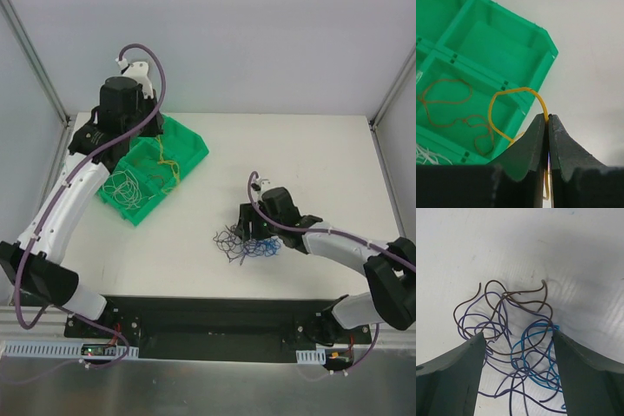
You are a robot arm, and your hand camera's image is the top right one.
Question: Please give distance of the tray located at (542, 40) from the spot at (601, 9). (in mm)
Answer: Just about 187 mm.

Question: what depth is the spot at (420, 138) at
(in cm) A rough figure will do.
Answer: Its depth is about 38 cm.

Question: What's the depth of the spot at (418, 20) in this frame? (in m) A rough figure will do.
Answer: Its depth is about 0.49 m.

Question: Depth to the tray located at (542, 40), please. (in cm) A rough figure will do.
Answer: That's 45 cm.

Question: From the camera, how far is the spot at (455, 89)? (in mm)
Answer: It's roughly 472 mm from the lens.

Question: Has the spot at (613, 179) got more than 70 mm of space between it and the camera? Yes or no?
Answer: No

